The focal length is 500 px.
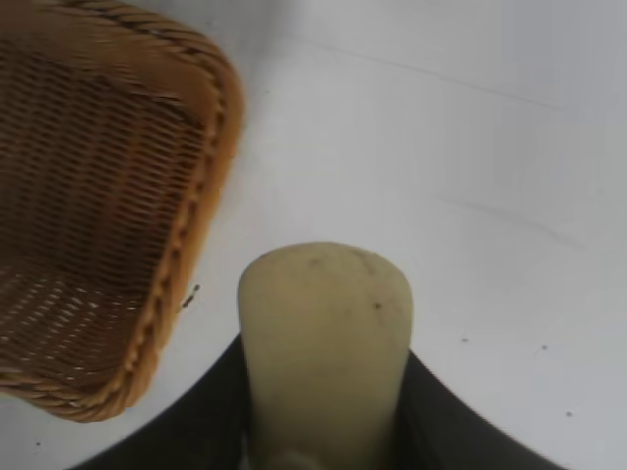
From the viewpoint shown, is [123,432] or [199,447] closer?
[199,447]

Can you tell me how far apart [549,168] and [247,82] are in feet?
0.61

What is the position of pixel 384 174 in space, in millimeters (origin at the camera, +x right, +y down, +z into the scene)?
(40, -29, 297)

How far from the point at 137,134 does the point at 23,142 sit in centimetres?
6.7

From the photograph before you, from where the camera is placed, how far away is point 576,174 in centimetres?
29.7

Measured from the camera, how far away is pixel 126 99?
0.30m

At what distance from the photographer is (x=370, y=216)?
0.974 feet

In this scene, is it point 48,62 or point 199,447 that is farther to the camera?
point 48,62

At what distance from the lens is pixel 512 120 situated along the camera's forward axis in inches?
11.72

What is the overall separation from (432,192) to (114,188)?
18.7cm

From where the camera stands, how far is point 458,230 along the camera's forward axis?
0.30 metres

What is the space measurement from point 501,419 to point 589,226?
12.4cm

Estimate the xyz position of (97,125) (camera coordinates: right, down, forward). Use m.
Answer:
(-0.129, -0.058, 0.297)

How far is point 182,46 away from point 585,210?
245 mm

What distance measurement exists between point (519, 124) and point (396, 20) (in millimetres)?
95

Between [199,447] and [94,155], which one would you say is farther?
[94,155]

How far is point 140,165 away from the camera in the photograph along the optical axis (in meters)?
0.30

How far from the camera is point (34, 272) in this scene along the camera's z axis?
297 mm

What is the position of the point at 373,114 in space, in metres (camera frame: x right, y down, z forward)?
(0.034, -0.065, 0.298)

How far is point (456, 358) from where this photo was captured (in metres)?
0.29

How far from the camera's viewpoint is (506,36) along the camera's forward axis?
0.978ft
